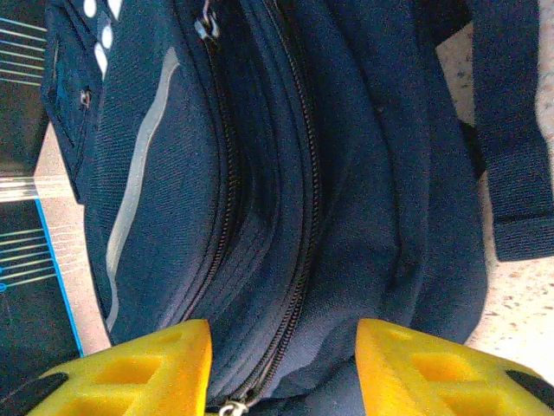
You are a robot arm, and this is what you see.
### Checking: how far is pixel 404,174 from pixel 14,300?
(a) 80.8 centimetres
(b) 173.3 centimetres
a

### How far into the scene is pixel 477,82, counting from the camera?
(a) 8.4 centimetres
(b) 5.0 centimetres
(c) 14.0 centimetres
c

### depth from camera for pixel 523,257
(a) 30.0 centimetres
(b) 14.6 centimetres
b

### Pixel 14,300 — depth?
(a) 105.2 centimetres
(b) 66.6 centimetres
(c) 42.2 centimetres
b

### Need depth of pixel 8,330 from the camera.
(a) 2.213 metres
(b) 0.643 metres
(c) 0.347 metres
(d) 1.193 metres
b

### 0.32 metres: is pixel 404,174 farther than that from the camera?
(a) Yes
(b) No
b

